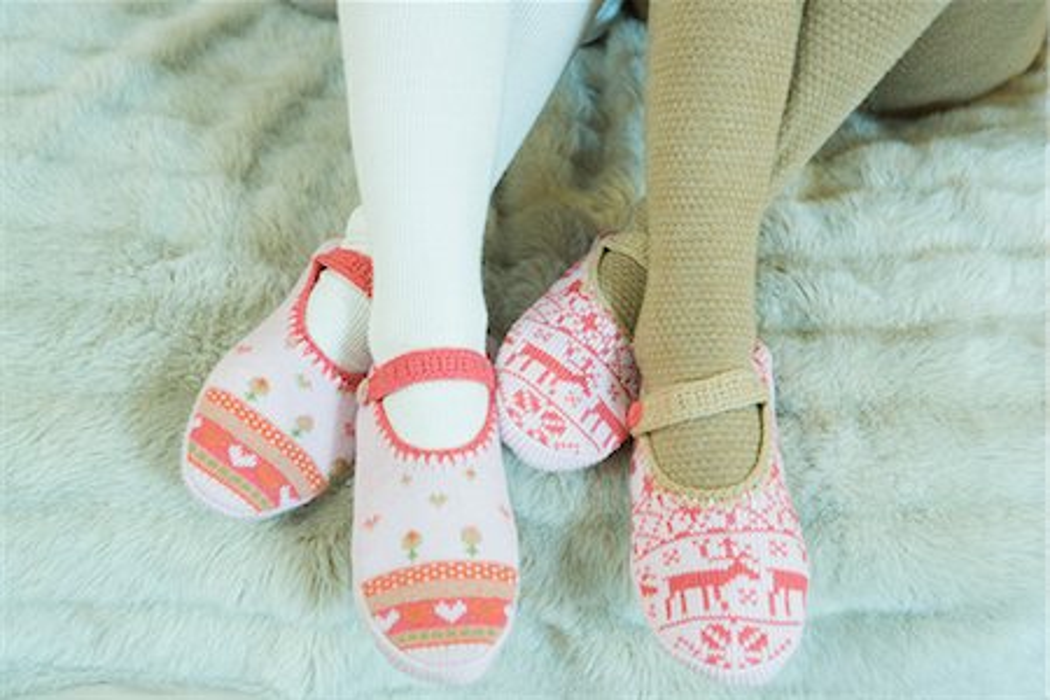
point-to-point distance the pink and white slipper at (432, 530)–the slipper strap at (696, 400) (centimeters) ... 16.5
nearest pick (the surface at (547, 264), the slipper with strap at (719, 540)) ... slipper with strap at (719, 540)
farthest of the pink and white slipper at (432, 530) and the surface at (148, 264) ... surface at (148, 264)
